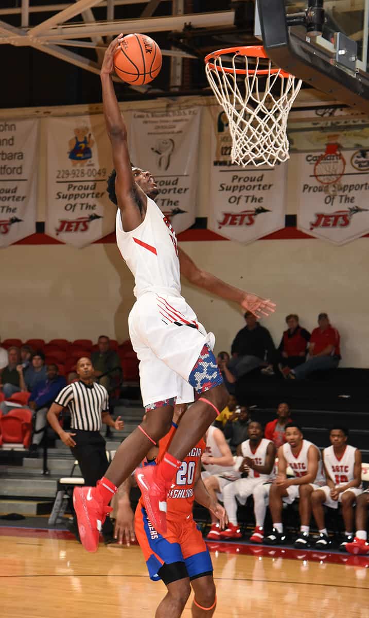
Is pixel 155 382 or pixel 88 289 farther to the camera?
pixel 88 289

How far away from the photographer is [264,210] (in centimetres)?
1485

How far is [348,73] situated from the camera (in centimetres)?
489

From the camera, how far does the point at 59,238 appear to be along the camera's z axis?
16.4m

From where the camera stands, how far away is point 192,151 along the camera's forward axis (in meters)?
15.1

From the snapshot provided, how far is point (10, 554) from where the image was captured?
909cm

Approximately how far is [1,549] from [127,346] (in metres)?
6.48

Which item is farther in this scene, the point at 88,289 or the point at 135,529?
the point at 88,289

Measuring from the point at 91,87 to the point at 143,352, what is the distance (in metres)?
12.8

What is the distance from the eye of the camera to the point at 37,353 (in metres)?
14.5

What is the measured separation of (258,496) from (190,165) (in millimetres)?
7301

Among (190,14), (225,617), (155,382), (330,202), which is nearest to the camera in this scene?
(155,382)

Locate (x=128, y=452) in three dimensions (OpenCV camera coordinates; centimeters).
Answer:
(-31, 78, 449)

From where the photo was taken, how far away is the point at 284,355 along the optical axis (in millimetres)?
14234

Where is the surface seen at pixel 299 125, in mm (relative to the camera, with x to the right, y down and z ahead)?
(2010, -3214, 14453)

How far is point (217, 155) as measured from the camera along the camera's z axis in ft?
50.3

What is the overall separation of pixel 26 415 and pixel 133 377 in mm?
3214

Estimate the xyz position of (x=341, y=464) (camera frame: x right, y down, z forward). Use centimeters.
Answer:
(184, 182, 968)

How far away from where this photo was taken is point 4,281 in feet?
56.5

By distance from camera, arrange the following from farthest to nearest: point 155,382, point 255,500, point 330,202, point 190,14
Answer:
point 330,202 → point 190,14 → point 255,500 → point 155,382

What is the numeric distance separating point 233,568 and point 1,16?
1227cm

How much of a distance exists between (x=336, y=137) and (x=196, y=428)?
1096cm

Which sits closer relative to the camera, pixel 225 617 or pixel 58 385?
pixel 225 617
